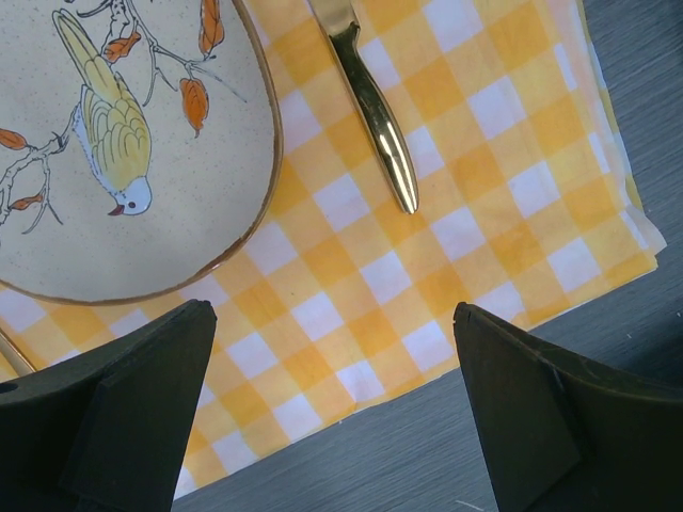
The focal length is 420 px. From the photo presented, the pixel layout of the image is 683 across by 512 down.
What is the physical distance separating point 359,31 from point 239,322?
179 mm

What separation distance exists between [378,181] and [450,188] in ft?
0.139

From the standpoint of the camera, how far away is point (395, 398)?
285 millimetres

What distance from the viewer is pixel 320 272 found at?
252 millimetres

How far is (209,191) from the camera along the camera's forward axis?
22.9 cm

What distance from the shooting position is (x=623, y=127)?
241 millimetres

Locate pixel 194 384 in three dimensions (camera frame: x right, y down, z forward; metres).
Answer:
(-0.046, 0.039, 0.129)

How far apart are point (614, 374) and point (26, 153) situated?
274mm

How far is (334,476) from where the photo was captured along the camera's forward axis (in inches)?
11.89

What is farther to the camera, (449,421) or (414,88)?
(449,421)

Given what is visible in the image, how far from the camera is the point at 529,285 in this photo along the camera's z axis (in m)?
0.251

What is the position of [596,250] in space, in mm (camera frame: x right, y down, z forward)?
(152, -5, 249)

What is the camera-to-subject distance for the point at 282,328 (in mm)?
262

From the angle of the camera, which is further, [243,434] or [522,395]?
[243,434]

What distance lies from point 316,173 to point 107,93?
4.54 inches

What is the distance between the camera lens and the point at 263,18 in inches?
8.38

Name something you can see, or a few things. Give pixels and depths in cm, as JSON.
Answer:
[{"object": "orange checked cloth", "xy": [471, 160], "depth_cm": 23.7}, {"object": "gold knife", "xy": [378, 116], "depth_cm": 22.8}, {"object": "bird plate", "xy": [181, 192], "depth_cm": 23.0}]

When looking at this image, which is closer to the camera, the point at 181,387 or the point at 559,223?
the point at 181,387
